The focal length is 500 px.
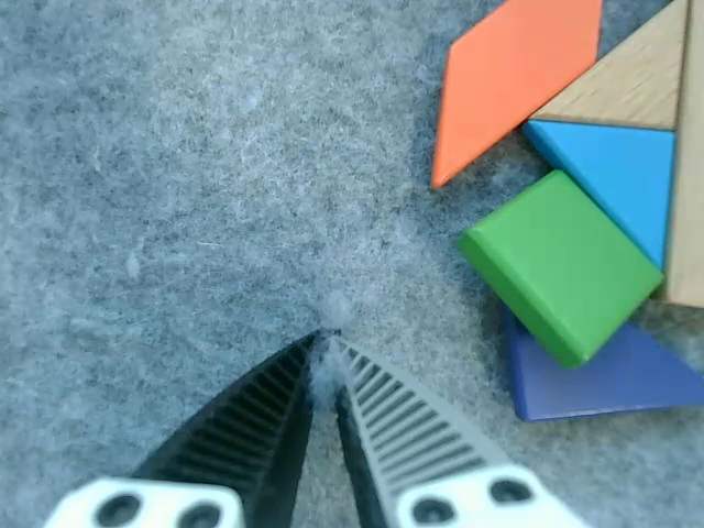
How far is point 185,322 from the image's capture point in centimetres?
13.5

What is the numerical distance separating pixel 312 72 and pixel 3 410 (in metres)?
0.127

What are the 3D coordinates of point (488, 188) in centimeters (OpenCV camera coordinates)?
(3.5, -2.0, 12.8)

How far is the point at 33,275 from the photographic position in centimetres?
13.9

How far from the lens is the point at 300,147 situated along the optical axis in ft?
0.434

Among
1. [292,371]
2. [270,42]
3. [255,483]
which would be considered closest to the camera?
[255,483]

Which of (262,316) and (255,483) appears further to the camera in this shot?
(262,316)

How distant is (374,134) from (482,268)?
4.6 cm

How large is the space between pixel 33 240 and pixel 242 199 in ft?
0.198

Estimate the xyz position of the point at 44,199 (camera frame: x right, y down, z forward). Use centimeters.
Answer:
(-8.5, -1.8, 13.8)

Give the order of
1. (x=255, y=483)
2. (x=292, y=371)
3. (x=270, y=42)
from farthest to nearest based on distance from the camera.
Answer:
1. (x=270, y=42)
2. (x=292, y=371)
3. (x=255, y=483)

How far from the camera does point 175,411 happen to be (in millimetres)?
135

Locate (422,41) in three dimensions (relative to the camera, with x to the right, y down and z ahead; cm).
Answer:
(1.9, -5.8, 13.0)

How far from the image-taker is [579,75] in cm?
12.3

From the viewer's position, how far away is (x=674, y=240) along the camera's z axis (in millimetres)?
117

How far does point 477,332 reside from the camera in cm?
12.7

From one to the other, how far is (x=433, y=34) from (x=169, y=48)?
0.233 ft

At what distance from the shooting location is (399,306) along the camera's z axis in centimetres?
12.9

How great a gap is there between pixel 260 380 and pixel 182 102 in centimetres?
7.9

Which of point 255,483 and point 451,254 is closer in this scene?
point 255,483

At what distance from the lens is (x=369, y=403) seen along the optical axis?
98 mm

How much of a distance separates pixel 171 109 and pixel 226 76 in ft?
0.057
